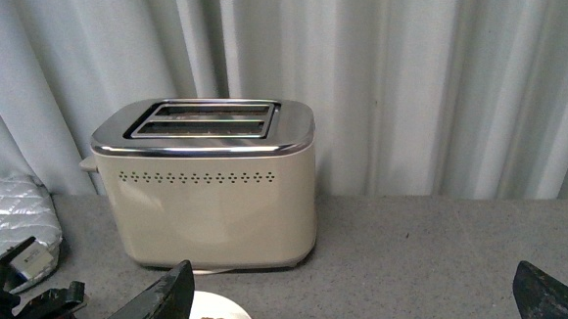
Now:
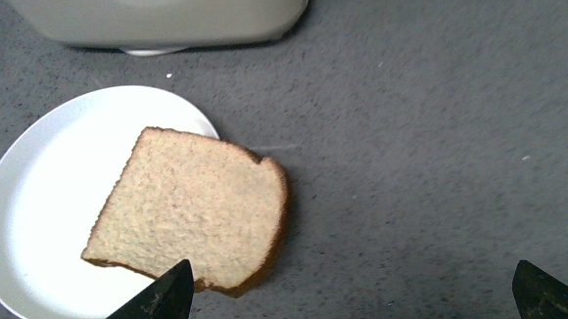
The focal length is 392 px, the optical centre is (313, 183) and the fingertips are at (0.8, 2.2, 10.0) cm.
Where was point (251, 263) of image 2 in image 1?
out of view
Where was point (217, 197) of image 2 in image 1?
out of view
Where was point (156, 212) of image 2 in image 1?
out of view
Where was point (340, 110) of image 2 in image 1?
[338, 312]
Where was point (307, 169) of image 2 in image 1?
out of view
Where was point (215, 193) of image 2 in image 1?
out of view
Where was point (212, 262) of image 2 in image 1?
out of view
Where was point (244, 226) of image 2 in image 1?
out of view
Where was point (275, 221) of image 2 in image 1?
out of view
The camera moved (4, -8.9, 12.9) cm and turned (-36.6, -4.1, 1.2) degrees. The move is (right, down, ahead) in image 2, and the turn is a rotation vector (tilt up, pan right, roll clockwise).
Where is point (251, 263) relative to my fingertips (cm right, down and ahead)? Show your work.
Same point in image 1: out of view, so can't triangulate
Depth by eye: about 23.4 cm
Right of the camera = (x - centre x) * depth / focal length = (251 - 313) * 23.4 / 392 = -3.7 cm
Down from the camera = (y - centre y) * depth / focal length = (263 - 183) * 23.4 / 392 = 4.8 cm
From the fingertips = (right, down, depth) - fingertips = (-3.7, 4.8, 23.4) - (0.8, 2.2, 10.0) = (-4.5, 2.6, 13.4) cm
Between the fingers? no
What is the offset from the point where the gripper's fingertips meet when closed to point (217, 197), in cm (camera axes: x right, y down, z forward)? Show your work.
Same point in image 1: out of view, so can't triangulate
Depth by eye: about 25.8 cm
Right of the camera = (x - centre x) * depth / focal length = (217 - 313) * 25.8 / 392 = -6.3 cm
Down from the camera = (y - centre y) * depth / focal length = (197 - 183) * 25.8 / 392 = 0.9 cm
From the fingertips = (right, down, depth) - fingertips = (-6.3, 0.9, 25.8) - (0.8, 2.2, 10.0) = (-7.1, -1.3, 15.8) cm
Between the fingers? no
